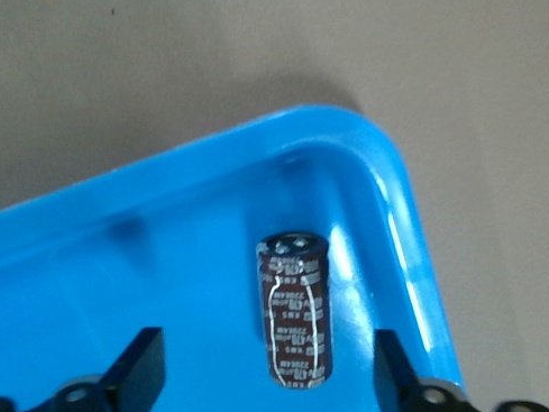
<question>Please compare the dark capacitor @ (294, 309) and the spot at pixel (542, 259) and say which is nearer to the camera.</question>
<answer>dark capacitor @ (294, 309)</answer>
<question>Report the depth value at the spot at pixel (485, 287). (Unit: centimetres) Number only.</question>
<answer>21</answer>
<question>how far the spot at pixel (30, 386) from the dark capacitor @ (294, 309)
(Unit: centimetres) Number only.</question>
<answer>13</answer>
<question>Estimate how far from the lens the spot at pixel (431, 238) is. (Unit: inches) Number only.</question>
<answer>8</answer>
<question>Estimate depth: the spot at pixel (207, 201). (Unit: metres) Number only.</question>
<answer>0.19</answer>
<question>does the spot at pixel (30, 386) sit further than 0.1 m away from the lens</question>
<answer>Yes.</answer>
